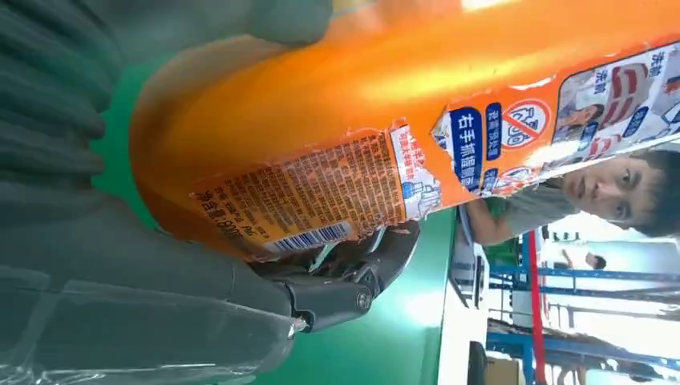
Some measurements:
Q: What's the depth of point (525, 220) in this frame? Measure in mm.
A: 999
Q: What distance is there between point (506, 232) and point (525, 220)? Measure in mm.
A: 61
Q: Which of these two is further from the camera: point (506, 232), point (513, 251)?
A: point (513, 251)
